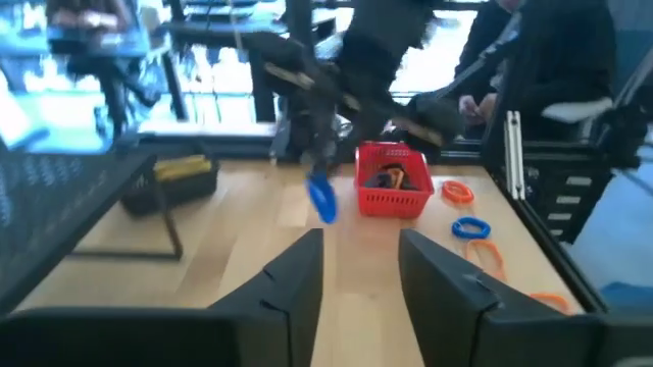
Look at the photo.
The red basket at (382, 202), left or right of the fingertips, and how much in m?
0.066 m right.
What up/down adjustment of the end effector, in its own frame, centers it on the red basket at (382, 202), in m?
0.133 m down.
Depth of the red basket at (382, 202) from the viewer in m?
0.488 m.
